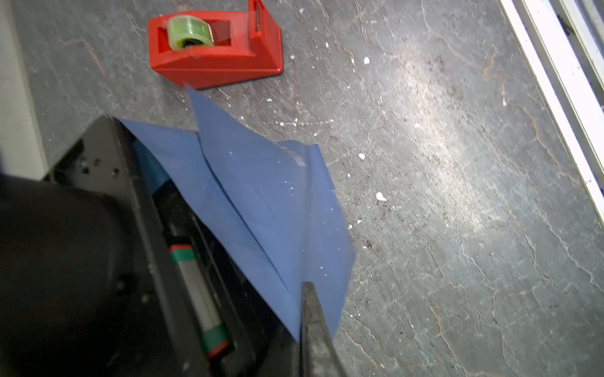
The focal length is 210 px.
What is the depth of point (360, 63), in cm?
26.8
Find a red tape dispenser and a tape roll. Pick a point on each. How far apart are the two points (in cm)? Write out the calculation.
Red tape dispenser: at (208, 49), depth ≈ 24.4 cm
Tape roll: at (189, 30), depth ≈ 23.2 cm
Gap across the image ≈ 2.0 cm
Depth gap = 24.4 - 23.2 = 1.2 cm
Straight-line distance = √(gap across the image² + depth gap²) = √(2.0² + 1.2²) = 2.3 cm
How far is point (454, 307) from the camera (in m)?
0.242
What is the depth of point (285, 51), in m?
0.289
